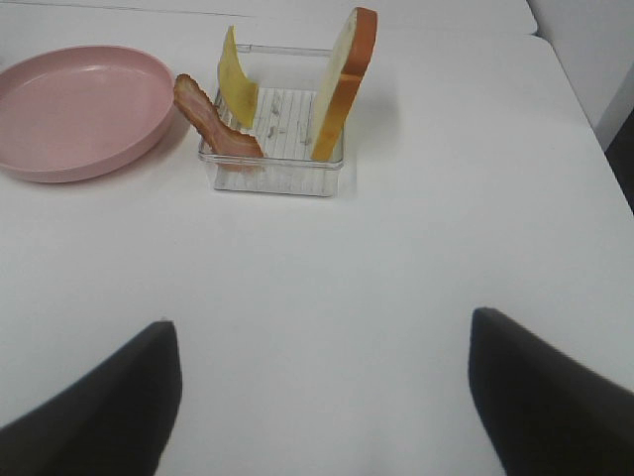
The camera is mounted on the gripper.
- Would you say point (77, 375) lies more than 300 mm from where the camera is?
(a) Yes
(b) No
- a
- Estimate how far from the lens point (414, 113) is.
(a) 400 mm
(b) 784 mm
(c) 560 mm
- c
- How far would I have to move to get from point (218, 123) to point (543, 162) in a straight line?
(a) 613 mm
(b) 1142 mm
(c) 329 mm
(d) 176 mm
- c
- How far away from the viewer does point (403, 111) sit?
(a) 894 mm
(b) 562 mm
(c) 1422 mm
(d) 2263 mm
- b
